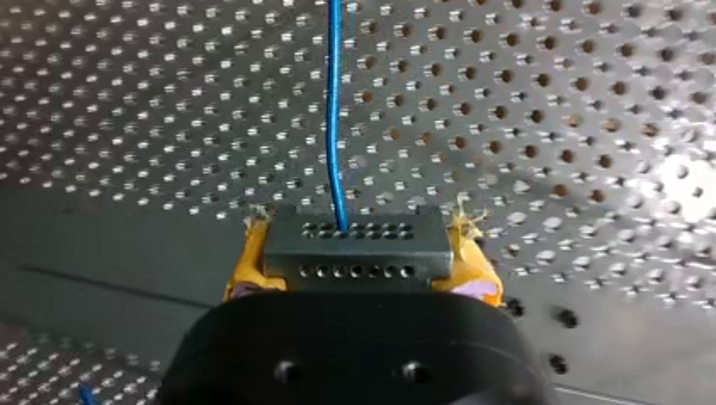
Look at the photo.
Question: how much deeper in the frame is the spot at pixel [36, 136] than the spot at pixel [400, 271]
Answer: 10.0 inches.

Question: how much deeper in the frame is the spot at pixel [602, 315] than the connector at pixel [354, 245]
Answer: 7.3 inches.

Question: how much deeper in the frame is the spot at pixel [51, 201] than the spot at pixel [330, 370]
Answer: 12.1 inches.

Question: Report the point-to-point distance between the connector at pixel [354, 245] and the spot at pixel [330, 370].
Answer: 1.9 inches.

